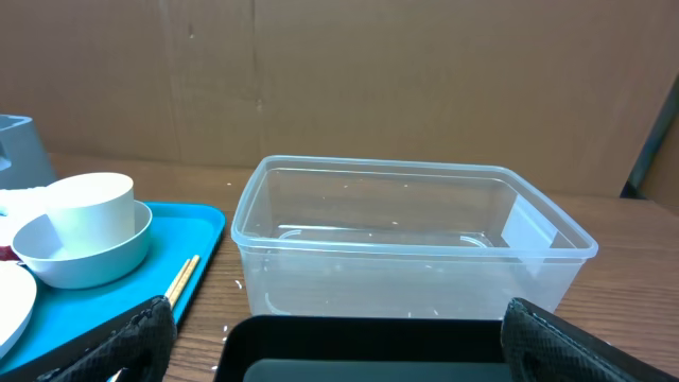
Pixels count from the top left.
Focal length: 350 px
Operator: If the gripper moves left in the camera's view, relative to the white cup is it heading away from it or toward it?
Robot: toward it
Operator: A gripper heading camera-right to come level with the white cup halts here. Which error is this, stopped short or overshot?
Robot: overshot
